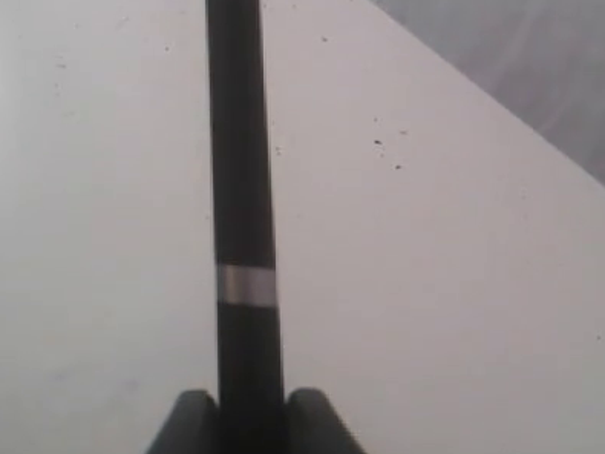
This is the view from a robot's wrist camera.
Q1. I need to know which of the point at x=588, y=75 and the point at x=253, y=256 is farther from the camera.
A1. point at x=588, y=75

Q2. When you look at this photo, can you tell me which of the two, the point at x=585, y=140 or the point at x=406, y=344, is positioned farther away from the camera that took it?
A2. point at x=585, y=140

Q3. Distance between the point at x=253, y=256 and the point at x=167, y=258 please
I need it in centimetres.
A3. 22.6

